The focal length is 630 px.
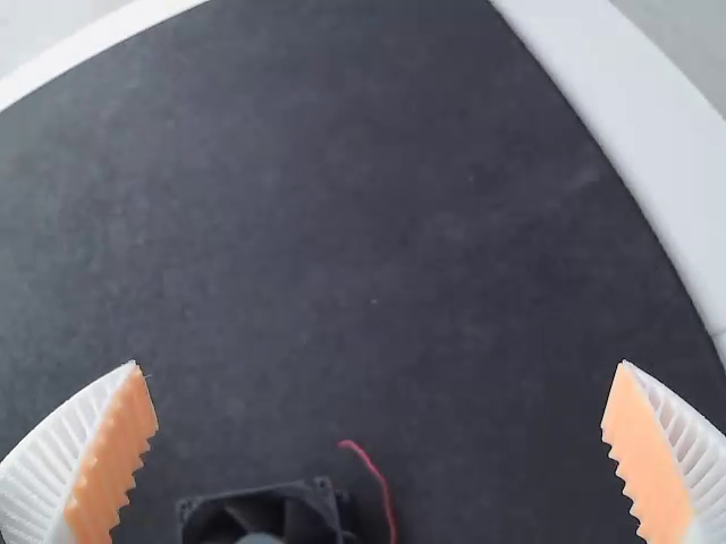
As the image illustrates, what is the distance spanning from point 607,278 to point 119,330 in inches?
13.92

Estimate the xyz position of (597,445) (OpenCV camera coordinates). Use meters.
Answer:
(0.123, 0.088, 0.312)

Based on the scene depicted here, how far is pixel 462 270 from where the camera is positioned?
401 millimetres

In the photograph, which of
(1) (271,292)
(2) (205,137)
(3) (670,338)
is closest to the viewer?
(3) (670,338)

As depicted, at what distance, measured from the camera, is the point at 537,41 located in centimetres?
53.0

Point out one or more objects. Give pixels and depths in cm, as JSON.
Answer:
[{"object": "fan", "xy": [267, 517], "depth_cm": 30.9}]

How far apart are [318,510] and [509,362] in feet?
0.458

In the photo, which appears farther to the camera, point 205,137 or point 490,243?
point 205,137

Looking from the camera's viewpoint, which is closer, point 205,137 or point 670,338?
point 670,338

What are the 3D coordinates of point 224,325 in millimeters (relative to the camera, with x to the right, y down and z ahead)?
(-102, 28, 425)

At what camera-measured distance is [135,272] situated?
1.574ft

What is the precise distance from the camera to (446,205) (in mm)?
436

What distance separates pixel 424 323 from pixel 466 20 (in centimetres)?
35.1

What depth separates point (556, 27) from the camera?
538 mm

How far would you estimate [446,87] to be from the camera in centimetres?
51.4

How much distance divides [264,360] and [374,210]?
136 mm

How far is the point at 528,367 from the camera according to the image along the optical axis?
350 millimetres

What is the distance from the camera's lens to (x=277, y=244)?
1.498 feet
